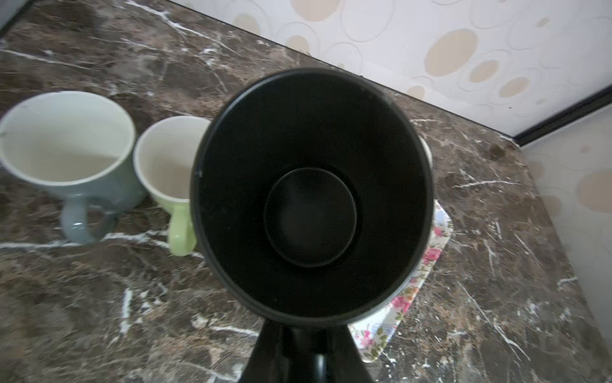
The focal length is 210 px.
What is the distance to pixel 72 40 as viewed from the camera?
0.301 m

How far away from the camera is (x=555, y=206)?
611 millimetres

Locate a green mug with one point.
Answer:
(166, 166)

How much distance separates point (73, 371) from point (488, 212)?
2.285 feet

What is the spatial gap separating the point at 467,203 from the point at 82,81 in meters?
0.697

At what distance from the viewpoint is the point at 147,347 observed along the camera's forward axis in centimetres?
21.4

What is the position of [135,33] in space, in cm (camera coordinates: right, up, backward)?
(-26.8, 23.5, -34.0)

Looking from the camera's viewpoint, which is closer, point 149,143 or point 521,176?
point 149,143

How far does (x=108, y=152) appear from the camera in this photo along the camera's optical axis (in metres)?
0.230

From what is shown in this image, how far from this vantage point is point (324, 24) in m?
0.448

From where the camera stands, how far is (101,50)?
0.310 meters

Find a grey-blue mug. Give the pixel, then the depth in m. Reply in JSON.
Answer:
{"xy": [66, 142], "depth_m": 0.200}

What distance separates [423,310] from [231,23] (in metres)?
0.613

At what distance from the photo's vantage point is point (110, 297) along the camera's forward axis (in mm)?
218

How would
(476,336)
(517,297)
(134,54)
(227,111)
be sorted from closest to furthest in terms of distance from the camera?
(227,111) < (134,54) < (476,336) < (517,297)

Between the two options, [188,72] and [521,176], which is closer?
[188,72]

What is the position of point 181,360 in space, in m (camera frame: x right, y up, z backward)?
(-0.125, -0.162, -0.219)

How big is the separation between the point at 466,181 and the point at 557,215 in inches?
14.54

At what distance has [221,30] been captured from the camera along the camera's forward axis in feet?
1.333
